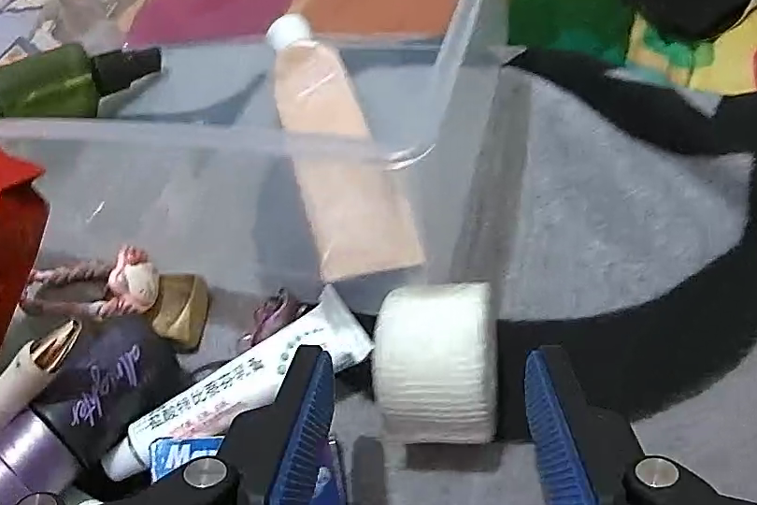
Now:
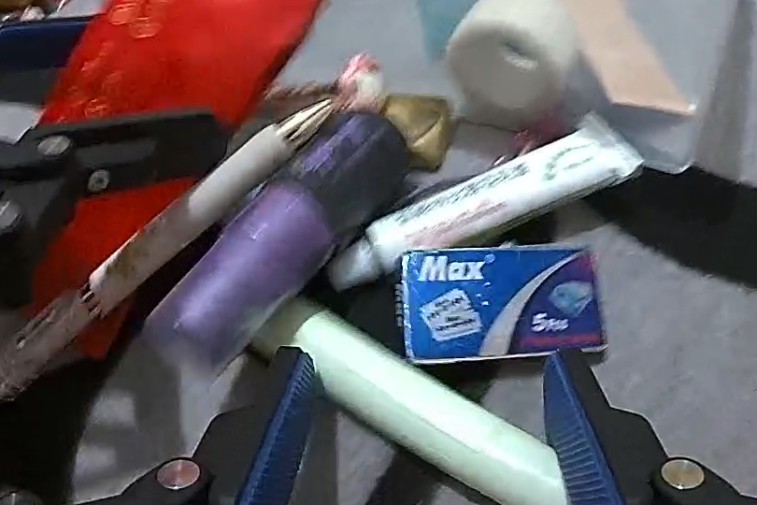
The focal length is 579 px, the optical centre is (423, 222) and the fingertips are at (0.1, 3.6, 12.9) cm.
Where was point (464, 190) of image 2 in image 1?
[206, 389]
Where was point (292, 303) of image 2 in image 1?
[64, 498]
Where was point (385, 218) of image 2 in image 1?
[141, 419]
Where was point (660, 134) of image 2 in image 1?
[398, 293]
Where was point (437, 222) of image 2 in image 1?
[184, 423]
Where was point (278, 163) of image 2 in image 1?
[39, 392]
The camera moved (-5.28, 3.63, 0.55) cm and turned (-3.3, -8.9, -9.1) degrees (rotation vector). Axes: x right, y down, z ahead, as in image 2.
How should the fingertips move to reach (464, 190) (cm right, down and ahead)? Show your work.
In image 1: (206, 389)
Lens distortion: too large to triangulate
Depth by eye ≈ 14.9 cm
Right of the camera = (x − centre x) × depth / focal length = (464 − 423) × 14.9 / 579 = 1.1 cm
Down from the camera = (y − centre y) × depth / focal length = (190 − 222) × 14.9 / 579 = -0.8 cm
Offset = (right, down, depth) − fingertips = (1.1, -0.8, 14.9) − (0.1, 3.6, 12.9) = (1.0, -4.4, 2.0) cm
Would closing now pinch that exact spot? no
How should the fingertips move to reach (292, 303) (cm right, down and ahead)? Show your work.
In image 1: (64, 498)
Lens distortion: too large to triangulate
Depth by eye ≈ 13.5 cm
Right of the camera = (x − centre x) × depth / focal length = (292 − 423) × 13.5 / 579 = -3.1 cm
Down from the camera = (y − centre y) × depth / focal length = (303 − 222) × 13.5 / 579 = 1.9 cm
Offset = (right, down, depth) − fingertips = (-3.1, 1.9, 13.5) − (0.1, 3.6, 12.9) = (-3.2, -1.7, 0.6) cm
Would closing now pinch that exact spot? maybe
